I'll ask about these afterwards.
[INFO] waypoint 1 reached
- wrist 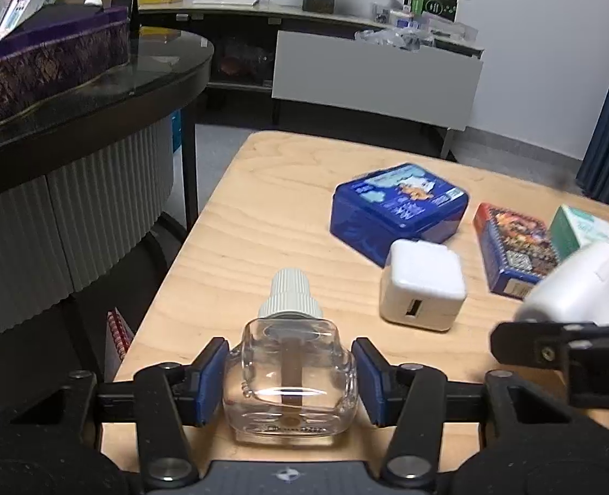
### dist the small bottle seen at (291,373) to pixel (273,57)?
approximately 1.291 metres

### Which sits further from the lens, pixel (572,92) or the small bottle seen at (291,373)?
pixel (572,92)

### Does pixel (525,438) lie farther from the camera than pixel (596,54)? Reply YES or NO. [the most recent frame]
NO

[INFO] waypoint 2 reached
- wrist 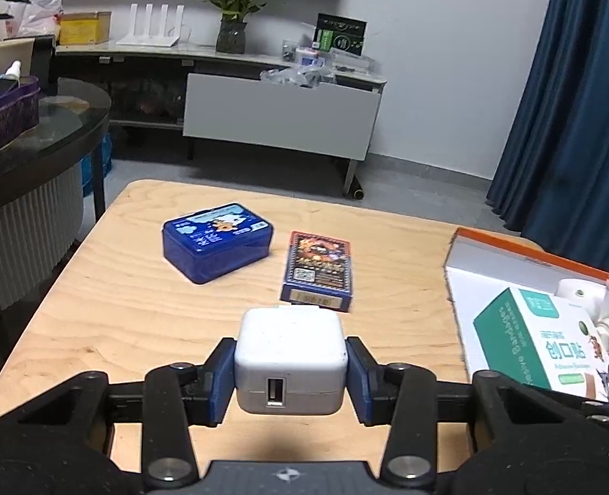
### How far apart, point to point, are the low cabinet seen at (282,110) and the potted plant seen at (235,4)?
approximately 0.455 metres

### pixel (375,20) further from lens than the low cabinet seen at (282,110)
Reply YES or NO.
YES

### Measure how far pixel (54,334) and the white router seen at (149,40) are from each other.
approximately 1.461 metres

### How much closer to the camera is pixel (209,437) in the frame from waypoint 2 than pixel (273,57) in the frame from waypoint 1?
1.014 metres

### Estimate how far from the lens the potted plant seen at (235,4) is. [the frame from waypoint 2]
approximately 1.234 metres

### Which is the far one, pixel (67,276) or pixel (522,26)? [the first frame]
pixel (522,26)

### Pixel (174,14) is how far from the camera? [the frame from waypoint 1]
approximately 1.136 metres

